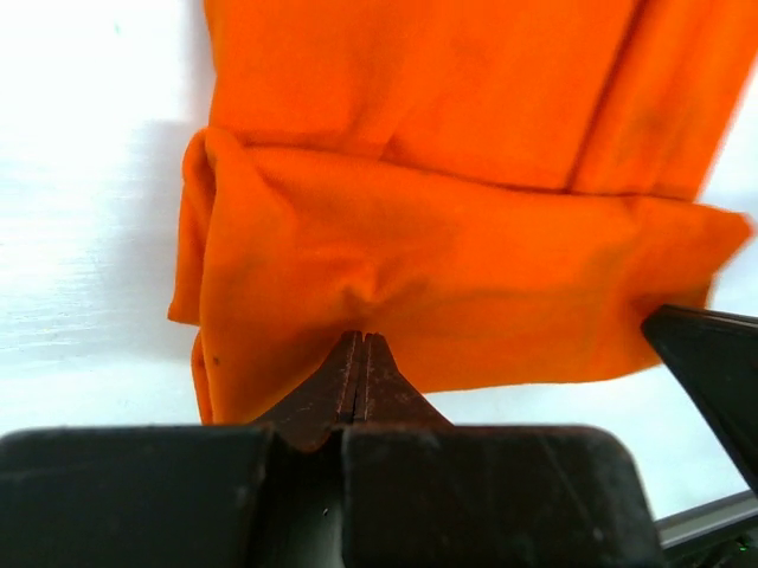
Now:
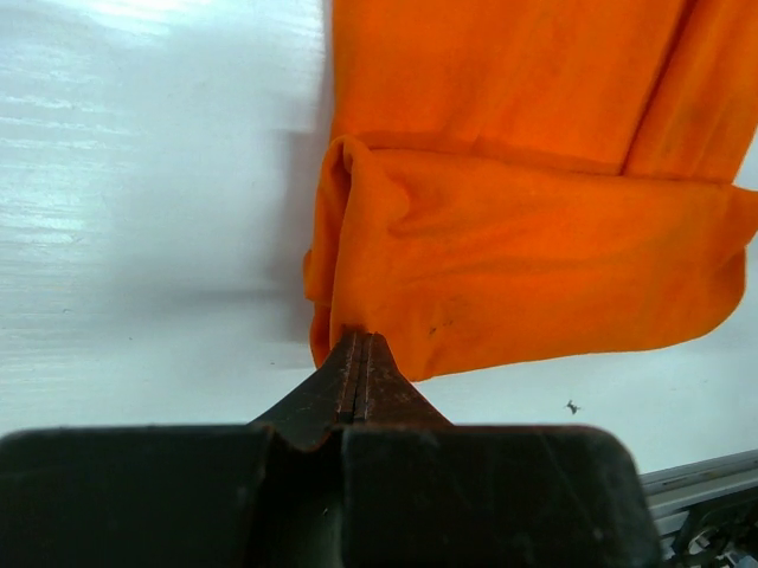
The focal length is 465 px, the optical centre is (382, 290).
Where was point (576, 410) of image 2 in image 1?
hidden
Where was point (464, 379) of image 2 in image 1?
hidden
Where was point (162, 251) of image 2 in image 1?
hidden
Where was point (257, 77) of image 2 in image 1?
[115, 321]
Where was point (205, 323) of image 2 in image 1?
hidden
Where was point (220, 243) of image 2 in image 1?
hidden
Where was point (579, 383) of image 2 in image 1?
hidden
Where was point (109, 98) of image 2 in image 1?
out of view
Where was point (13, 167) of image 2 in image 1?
out of view
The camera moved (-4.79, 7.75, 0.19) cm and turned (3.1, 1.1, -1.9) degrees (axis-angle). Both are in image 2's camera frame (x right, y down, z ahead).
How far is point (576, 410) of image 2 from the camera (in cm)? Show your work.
Match in image 1: hidden, so can't triangulate
Depth by eye ≈ 26.6 cm
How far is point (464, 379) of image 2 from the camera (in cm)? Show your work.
Match in image 1: hidden, so can't triangulate
Depth by eye ≈ 22.1 cm
